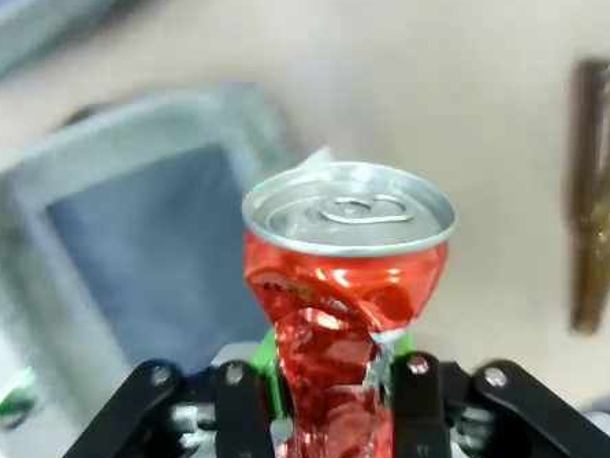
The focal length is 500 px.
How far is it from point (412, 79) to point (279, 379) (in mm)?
228

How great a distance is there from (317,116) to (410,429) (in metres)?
0.243

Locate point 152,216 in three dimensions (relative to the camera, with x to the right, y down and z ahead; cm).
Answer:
(-10.7, -0.8, 33.9)

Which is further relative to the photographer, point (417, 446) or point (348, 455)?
point (348, 455)

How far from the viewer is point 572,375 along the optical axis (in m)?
0.366

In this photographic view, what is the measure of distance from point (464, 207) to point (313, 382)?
0.230 metres

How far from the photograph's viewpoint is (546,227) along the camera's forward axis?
321mm

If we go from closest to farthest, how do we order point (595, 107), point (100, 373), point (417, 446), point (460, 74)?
point (417, 446), point (595, 107), point (460, 74), point (100, 373)

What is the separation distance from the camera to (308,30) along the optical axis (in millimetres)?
290

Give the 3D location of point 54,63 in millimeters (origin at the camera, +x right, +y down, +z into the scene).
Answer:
(-181, -115, 312)

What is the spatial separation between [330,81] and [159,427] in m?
0.243

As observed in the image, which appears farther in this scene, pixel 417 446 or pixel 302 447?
pixel 302 447

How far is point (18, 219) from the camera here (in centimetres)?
34.1

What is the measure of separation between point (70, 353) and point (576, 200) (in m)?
0.393

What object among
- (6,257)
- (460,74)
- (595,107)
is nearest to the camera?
(595,107)

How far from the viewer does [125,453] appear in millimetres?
94

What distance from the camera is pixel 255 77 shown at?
0.304 meters

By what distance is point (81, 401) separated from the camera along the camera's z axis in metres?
0.352

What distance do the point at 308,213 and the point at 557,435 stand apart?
0.086 metres

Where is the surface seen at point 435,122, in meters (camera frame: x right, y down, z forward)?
(0.082, -0.067, 0.303)

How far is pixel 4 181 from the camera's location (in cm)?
32.1

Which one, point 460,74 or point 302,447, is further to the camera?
point 460,74

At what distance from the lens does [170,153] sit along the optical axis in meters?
0.319
